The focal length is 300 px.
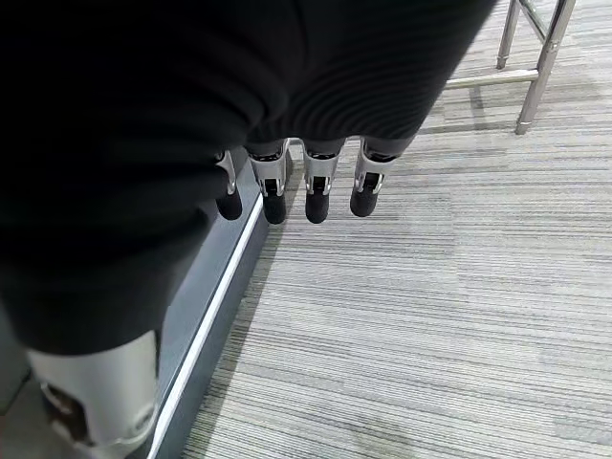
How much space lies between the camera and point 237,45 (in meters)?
0.05

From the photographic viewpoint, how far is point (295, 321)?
0.63 metres

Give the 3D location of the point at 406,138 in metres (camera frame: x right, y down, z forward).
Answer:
(0.035, -0.032, 0.091)

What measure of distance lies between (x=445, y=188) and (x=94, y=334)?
2.552 ft

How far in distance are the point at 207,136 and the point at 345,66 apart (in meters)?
0.03

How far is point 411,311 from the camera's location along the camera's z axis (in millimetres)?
578

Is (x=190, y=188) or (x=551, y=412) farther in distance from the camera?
(x=551, y=412)

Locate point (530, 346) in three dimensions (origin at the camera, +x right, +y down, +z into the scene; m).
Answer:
(0.398, 0.170, 0.498)

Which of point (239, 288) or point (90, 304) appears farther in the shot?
point (239, 288)

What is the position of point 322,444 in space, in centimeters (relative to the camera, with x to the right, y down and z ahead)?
(5.2, 33.2, 49.9)

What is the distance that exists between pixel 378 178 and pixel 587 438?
55.6 centimetres

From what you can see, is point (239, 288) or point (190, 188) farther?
point (239, 288)

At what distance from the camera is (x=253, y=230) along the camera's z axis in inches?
28.23

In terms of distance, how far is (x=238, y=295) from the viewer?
2.236 feet

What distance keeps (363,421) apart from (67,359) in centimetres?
53.7

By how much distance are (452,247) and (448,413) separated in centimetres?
31.5

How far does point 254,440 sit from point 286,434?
0.06 m

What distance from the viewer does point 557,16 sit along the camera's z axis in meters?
0.66

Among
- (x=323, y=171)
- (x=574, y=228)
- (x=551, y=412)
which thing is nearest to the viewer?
(x=323, y=171)

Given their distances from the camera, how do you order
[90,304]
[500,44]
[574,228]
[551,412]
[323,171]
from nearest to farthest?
[90,304] → [323,171] → [551,412] → [574,228] → [500,44]

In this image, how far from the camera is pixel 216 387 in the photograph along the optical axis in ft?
1.96

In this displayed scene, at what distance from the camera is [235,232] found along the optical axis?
23.90 inches

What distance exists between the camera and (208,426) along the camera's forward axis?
22.15 inches
